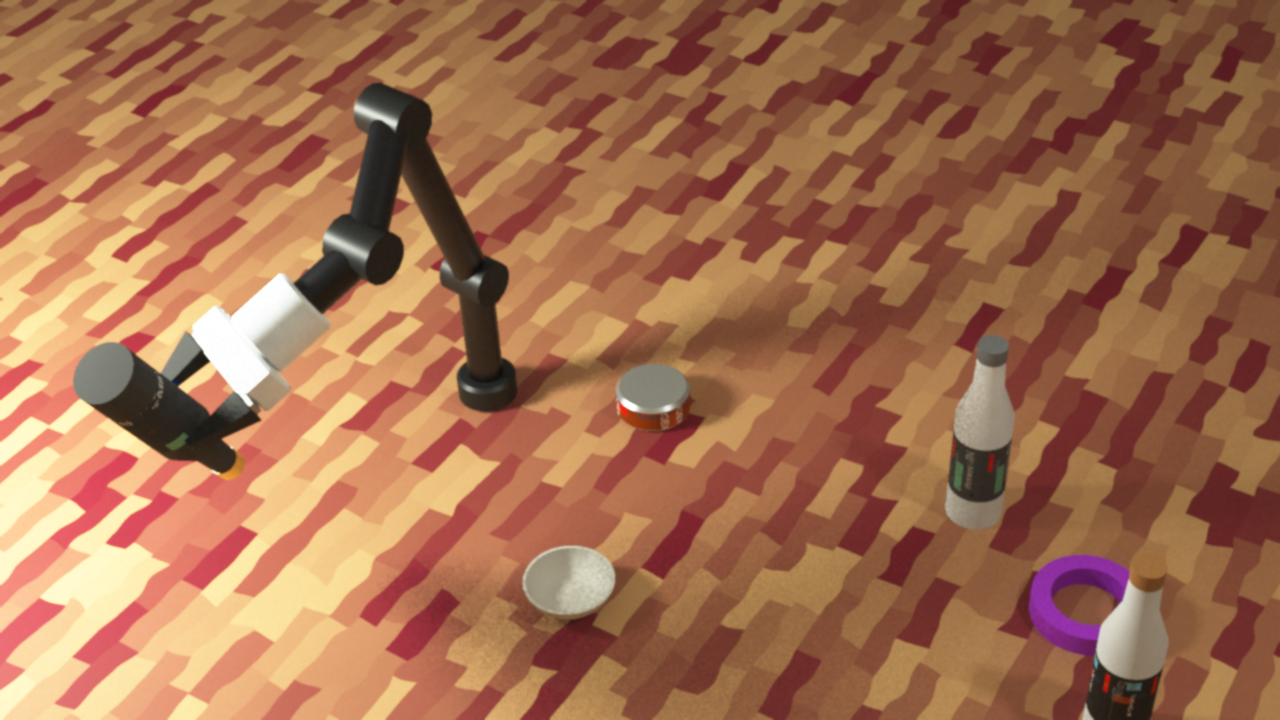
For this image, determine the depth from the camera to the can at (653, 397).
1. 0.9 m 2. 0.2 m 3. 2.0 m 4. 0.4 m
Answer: 3
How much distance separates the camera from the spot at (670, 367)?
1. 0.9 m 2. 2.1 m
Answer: 2
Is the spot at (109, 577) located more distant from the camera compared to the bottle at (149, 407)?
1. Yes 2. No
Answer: 1
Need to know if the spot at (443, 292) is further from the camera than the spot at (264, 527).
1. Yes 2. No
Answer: 1
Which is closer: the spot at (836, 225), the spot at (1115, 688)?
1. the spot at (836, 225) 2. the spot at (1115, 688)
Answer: 2
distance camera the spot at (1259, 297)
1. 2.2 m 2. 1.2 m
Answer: 1
